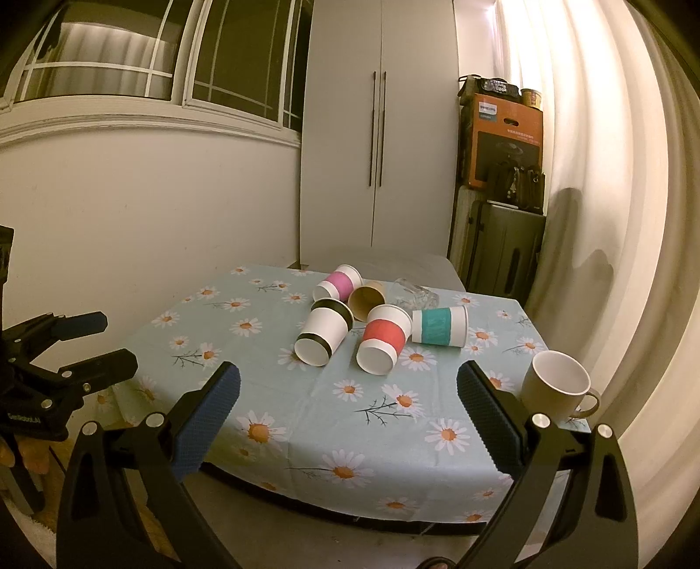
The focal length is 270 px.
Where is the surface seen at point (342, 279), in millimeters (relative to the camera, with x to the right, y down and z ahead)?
(-7, -23, 542)

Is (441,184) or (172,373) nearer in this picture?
(172,373)

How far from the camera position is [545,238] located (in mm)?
942

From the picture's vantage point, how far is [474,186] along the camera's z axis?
121.0cm

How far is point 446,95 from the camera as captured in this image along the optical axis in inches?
49.13

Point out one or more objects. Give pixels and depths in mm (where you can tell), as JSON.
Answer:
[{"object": "clear glass", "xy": [414, 294]}, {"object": "white wardrobe", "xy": [379, 131], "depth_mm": 1445}, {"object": "beige mug", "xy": [558, 385]}]

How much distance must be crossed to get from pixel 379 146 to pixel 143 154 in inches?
52.04

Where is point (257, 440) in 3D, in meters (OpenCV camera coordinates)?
(-0.102, 0.172, 0.264)

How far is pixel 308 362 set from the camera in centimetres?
38.1

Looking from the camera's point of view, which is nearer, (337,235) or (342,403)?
(342,403)

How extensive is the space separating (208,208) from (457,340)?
1005 mm

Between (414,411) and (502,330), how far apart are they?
301 millimetres

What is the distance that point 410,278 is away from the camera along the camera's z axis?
83.2 cm

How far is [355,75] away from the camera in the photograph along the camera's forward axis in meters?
1.312

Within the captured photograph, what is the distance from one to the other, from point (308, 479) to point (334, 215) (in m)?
1.629

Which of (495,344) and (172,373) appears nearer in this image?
(172,373)

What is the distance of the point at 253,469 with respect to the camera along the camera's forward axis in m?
0.289

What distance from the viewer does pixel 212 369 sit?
0.352 meters
